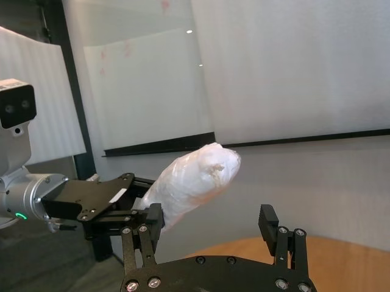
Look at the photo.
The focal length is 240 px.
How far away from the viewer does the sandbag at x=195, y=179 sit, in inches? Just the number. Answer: 7.7
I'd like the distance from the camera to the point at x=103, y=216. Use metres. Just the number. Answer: 0.235
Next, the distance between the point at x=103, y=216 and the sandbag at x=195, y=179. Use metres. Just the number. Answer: 0.107
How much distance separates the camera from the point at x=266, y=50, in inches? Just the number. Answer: 23.1
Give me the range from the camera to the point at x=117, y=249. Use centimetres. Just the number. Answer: 222.6
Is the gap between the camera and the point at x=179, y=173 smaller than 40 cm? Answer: yes
